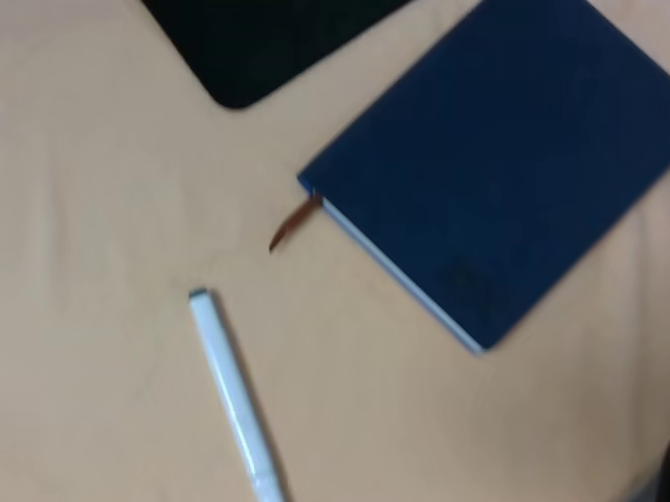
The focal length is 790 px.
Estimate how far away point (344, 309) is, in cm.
48.1
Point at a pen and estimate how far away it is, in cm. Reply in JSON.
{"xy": [239, 409], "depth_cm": 46.1}
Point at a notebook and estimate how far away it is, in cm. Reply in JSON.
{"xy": [508, 165], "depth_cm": 49.3}
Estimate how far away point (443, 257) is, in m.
0.483
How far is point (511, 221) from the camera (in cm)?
48.8
